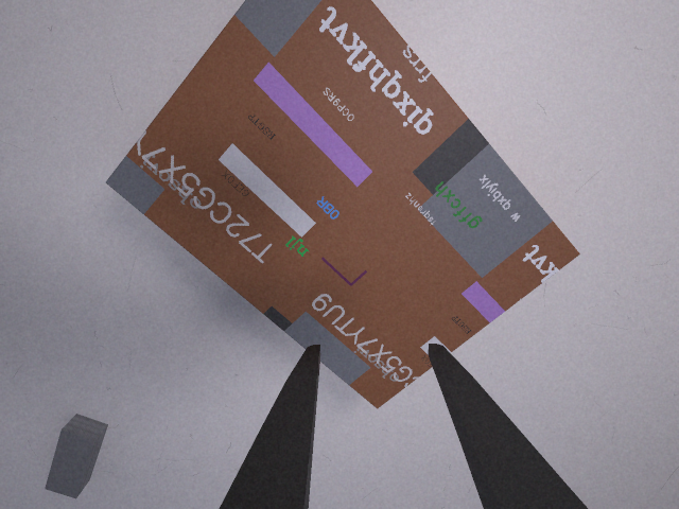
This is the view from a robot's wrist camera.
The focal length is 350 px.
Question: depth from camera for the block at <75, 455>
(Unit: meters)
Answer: 0.307 m

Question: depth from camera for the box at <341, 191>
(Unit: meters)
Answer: 0.207 m

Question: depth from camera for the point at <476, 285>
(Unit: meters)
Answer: 0.227 m

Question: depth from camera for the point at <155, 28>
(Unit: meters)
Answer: 0.215 m

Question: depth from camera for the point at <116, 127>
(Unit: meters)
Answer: 0.234 m

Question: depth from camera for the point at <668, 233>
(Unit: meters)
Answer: 0.255 m

